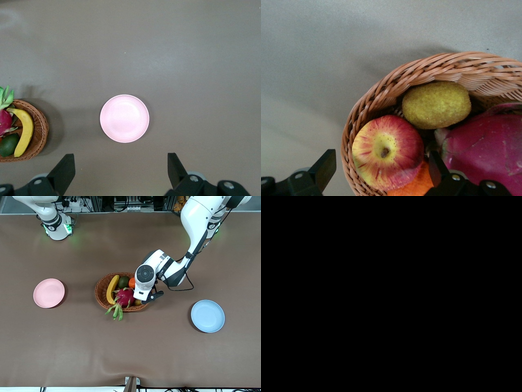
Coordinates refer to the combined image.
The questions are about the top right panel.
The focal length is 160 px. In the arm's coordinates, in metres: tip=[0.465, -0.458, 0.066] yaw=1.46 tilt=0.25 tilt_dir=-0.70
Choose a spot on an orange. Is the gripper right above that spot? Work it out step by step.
Orange: at (410, 189)
Spot straight below the gripper: (382, 159)
Gap right in the image ≈ 0.030 m
Gap up in the image ≈ -0.022 m
Image right, in the arm's axes = (cos(yaw), sin(yaw)) = (cos(1.46), sin(1.46)) = (0.111, 0.994)
Image up, in the arm's axes = (-sin(yaw), cos(yaw)) = (-0.994, 0.111)
Move = gap right × image right + gap up × image up = 0.030 × (0.111, 0.994) + (-0.022) × (-0.994, 0.111) = (0.025, 0.027) m
Target = tip + move = (0.465, -0.458) + (0.025, 0.027) = (0.490, -0.431) m
Length of the move = √(0.025² + 0.027²) = 0.037 m
Lined up (within 0.02 m)? 0.037 ≥ 0.02, so no
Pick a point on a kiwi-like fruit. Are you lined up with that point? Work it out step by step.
Kiwi-like fruit: at (436, 104)
Spot straight below the gripper: (382, 159)
Gap right in the image ≈ 0.052 m
Gap up in the image ≈ 0.061 m
Image right, in the arm's axes = (cos(yaw), sin(yaw)) = (cos(1.46), sin(1.46)) = (0.111, 0.994)
Image up, in the arm's axes = (-sin(yaw), cos(yaw)) = (-0.994, 0.111)
Move = gap right × image right + gap up × image up = 0.052 × (0.111, 0.994) + 0.061 × (-0.994, 0.111) = (-0.055, 0.058) m
Target = tip + move = (0.465, -0.458) + (-0.055, 0.058) = (0.410, -0.400) m
Length of the move = √((-0.055)² + 0.058²) = 0.080 m
Lined up (within 0.02 m)? 0.080 ≥ 0.02, so no
